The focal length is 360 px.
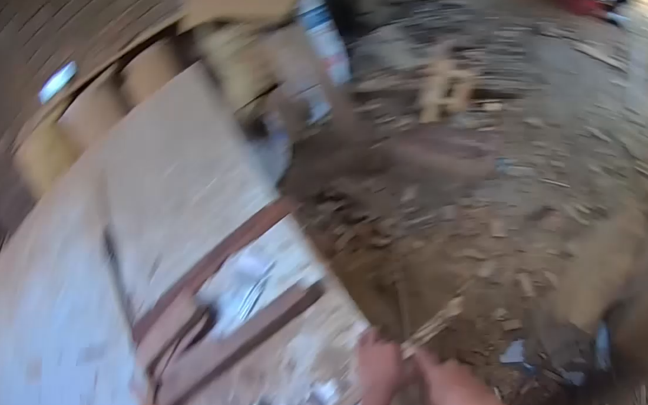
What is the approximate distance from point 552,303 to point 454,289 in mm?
406

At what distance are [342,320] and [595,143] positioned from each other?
5.971 ft

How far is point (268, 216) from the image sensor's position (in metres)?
0.767

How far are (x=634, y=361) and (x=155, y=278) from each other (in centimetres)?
163.0

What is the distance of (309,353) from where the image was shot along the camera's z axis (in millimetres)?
594

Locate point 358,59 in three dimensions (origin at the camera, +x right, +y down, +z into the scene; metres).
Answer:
(0.188, -0.988, 2.358)

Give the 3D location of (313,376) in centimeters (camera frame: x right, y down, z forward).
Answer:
(-2.9, 29.5, 57.4)

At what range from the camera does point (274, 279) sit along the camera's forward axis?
674 mm

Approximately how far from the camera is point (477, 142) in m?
1.684

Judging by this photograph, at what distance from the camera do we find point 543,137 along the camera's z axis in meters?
1.654

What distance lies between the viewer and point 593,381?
0.964 metres

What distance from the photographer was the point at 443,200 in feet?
5.224

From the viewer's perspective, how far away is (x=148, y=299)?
2.461 ft

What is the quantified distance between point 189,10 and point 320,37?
78.5 cm

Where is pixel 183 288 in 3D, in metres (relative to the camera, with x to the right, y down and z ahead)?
(-0.314, 0.170, 0.732)

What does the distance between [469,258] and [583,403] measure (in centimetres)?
77.6

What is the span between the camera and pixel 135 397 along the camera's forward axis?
61.0cm
